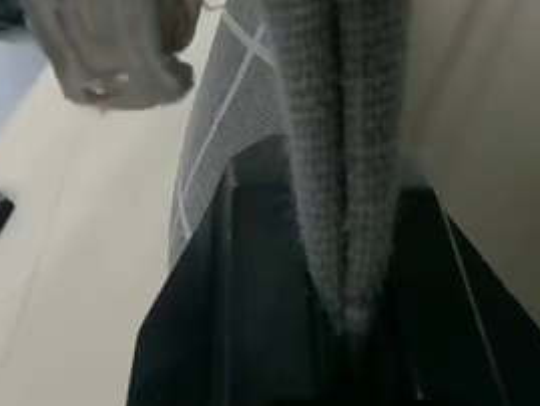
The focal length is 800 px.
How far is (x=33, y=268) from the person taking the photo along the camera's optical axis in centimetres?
43.4

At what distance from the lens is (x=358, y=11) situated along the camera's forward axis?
5.7cm

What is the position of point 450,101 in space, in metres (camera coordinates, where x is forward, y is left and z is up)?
(0.189, -0.043, 0.024)

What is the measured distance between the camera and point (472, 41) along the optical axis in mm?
194

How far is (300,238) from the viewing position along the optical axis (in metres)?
0.066

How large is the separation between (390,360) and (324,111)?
0.019m

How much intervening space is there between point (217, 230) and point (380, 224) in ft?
0.046

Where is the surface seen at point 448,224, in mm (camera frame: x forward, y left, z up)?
(71, -16, -2)

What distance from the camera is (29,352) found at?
0.374m

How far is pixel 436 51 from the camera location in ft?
0.667

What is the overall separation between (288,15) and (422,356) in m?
0.027

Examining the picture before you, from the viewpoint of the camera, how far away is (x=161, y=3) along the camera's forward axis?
0.265 ft

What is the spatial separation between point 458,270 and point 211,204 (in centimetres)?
2.2

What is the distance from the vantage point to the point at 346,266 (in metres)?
0.063

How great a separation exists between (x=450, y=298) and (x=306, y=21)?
24 millimetres

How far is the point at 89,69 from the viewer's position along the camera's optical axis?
0.088 m

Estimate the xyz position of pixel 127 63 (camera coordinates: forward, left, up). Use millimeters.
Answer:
(86, 16, 15)
